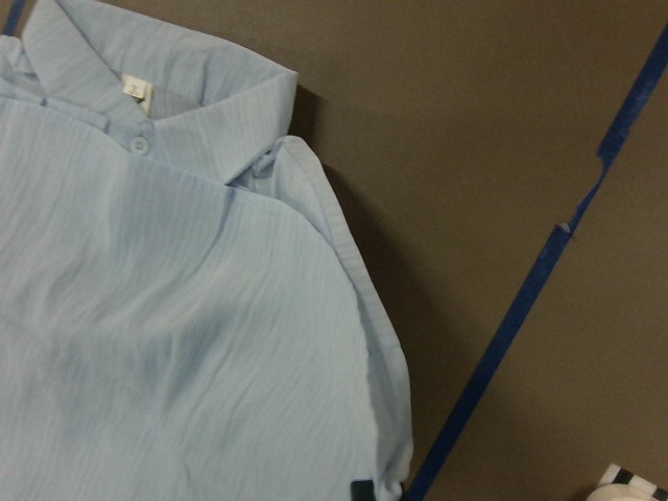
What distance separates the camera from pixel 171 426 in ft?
0.923

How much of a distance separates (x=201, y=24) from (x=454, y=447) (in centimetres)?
30.0

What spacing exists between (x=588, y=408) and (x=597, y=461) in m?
0.029

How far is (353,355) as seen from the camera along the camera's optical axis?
21.1 centimetres

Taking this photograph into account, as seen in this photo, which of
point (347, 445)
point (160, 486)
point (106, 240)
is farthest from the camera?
point (106, 240)

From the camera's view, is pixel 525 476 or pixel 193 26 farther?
pixel 193 26

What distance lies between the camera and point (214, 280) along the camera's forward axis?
277 mm

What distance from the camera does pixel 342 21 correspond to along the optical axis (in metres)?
0.287

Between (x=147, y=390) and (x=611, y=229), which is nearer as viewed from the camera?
(x=611, y=229)

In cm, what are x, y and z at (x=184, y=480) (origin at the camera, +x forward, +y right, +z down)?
(28.1, -8.8, 13.5)

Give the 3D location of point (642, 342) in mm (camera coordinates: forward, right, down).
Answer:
(252, 160, 49)

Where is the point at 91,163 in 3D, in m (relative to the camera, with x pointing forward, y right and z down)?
(0.319, -0.162, -0.057)

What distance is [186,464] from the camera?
0.915ft

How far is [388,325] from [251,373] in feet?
0.309

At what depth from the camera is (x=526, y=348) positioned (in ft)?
0.870

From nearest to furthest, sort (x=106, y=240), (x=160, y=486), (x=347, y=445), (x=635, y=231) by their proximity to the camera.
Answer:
(x=347, y=445) < (x=635, y=231) < (x=160, y=486) < (x=106, y=240)

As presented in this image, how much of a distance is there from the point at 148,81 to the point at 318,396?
22.3cm

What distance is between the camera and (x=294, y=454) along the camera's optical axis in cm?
24.3

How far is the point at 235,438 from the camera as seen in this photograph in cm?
26.7

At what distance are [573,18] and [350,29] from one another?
0.122 meters

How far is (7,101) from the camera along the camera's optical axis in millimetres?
338

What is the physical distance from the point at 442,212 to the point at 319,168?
0.244ft

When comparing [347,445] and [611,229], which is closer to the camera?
[347,445]
